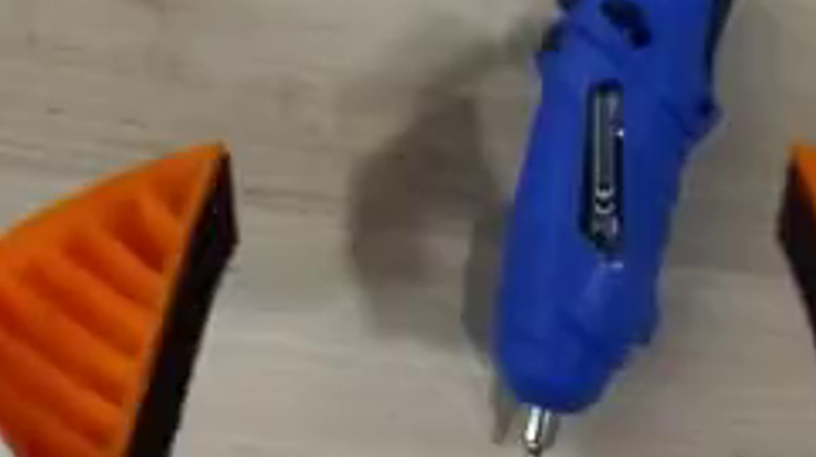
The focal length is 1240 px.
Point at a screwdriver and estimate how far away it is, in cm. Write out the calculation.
Location: (631, 69)
Edge pixels: (539, 79), (715, 112)
Size in the image = sqrt((715 - 539)^2 + (112 - 79)^2) = 179 px
Physical size: about 5.4 cm
Distance from the camera = focal length * physical size / size in the image = 1240 * 5.4 / 179 = 37.4 cm
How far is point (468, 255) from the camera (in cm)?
39.7
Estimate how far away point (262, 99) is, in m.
0.398
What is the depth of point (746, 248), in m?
0.397
